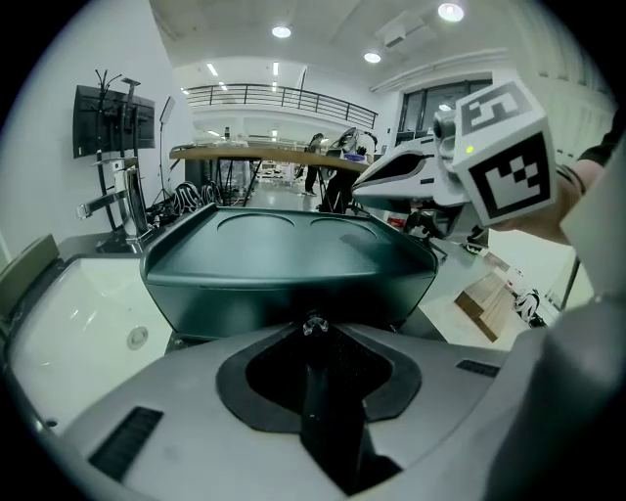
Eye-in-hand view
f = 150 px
Compared with the spot at pixel (224,327), is the spot at pixel (324,230) farther from the camera? Answer yes or no. yes
How far from the camera would you say the spot at pixel (383,297) is in centimeters? No need to be exact. Just the number. 12
Could you figure out which of the spot at pixel (207,313) and the spot at pixel (399,150) is farther away? spot at pixel (399,150)
Estimate how far from the lens the spot at pixel (250,260) is. Give it in centimeters. No need to be exact. Just the number. 10
Distance, the spot at pixel (250,260) to the spot at pixel (207,313) in centimeters? No need to be exact. Just the number. 5
Camera-to-spot at pixel (185,299) range in centimeters? No need to be exact. Just the number. 8
Distance, the spot at pixel (224,327) to the spot at pixel (399,150) in centimeters? No need to be exact. Just the number. 25
